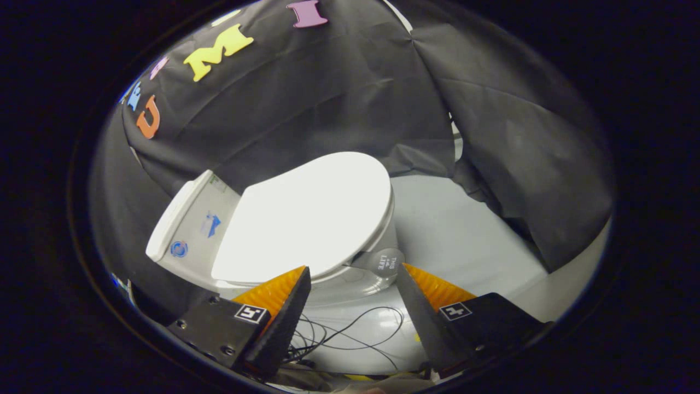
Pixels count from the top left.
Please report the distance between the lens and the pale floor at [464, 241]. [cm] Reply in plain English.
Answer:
56.4 cm.
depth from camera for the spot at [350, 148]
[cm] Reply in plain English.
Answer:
Estimated at 98.9 cm.
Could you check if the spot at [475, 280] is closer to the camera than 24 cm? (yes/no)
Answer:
No
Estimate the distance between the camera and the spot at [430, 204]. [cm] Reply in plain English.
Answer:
76.9 cm or so.
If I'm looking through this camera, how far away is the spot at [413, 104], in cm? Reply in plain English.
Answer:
72.6 cm from the camera.
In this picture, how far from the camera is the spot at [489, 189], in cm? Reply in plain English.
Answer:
61.0 cm, roughly.
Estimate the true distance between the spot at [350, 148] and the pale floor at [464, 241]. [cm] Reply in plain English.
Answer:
About 81.1 cm.
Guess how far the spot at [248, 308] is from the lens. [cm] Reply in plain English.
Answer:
The camera is 6.3 cm from the spot at [248, 308].
